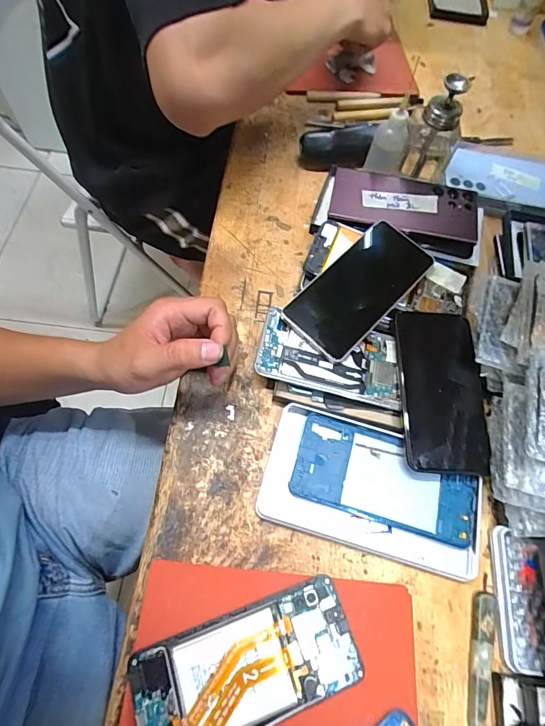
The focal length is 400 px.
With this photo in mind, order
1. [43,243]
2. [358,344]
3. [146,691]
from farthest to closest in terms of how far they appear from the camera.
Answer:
1. [43,243]
2. [358,344]
3. [146,691]

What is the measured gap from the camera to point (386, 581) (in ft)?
1.054

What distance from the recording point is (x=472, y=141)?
520mm

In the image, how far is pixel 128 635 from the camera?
0.293 m

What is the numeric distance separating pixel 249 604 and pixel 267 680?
4.7cm

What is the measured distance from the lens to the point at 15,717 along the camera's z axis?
37.3 centimetres

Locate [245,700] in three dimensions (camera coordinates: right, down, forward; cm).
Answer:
(-1.8, 22.8, 27.2)

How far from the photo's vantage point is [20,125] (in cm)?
66.5

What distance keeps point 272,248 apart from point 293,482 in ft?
0.828

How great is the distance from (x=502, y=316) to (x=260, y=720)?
0.366 metres

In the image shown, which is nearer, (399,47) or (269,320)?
(269,320)

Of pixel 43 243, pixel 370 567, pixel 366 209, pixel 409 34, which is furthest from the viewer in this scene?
pixel 43 243

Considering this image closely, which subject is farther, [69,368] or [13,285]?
[13,285]

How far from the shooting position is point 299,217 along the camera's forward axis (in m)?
0.465

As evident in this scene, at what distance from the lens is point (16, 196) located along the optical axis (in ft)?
3.688

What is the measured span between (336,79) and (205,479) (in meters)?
0.544

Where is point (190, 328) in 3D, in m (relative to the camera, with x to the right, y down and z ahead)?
(-0.068, -0.028, 0.334)

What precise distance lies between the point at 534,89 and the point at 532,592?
65.3 cm

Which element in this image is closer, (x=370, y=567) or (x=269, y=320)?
(x=370, y=567)

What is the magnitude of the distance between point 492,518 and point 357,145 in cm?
42.5

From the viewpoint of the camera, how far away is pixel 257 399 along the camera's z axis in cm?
37.5

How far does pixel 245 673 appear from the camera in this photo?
277mm

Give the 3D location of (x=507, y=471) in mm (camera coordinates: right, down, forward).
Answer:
(179, 82, 308)
